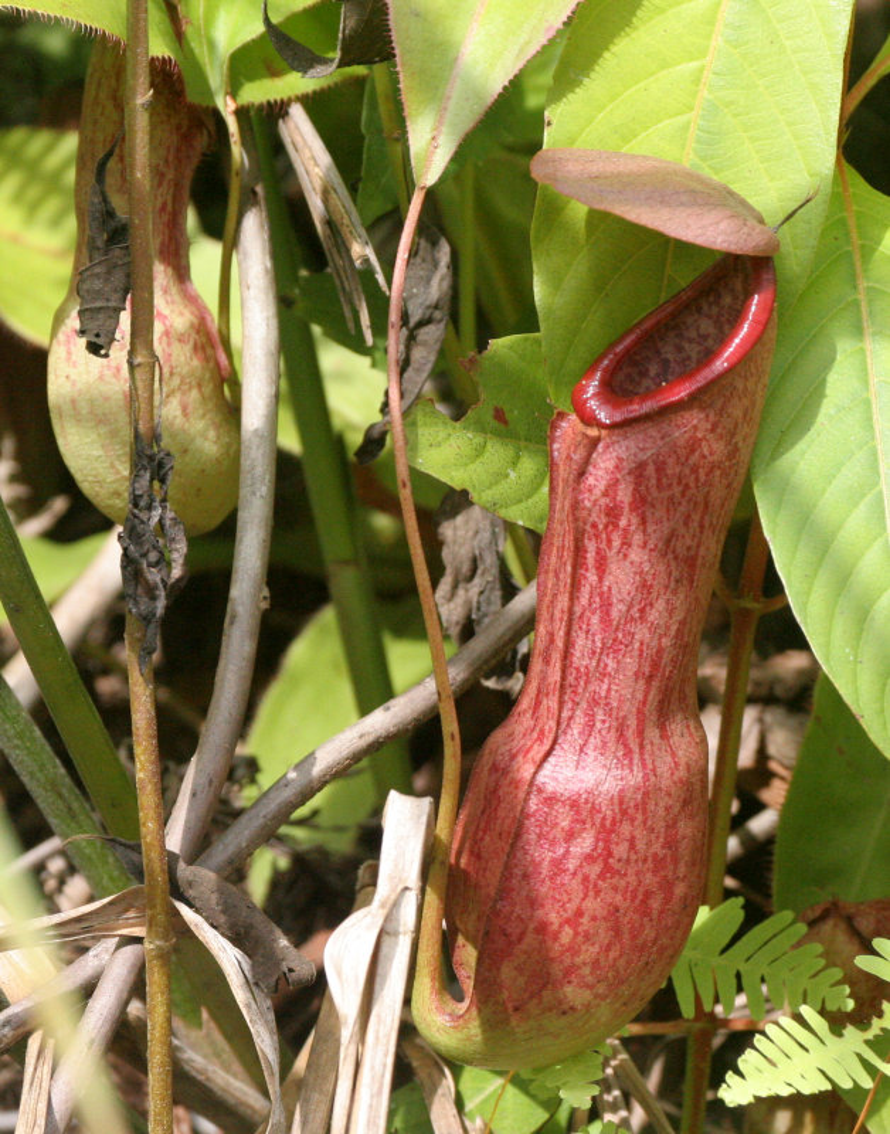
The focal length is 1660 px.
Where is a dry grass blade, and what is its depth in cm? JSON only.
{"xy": [330, 216], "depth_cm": 27.9}
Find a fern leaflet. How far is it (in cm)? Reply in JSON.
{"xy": [753, 964], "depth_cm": 26.6}
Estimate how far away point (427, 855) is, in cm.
25.3
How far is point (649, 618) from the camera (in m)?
0.240
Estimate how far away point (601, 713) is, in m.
0.242
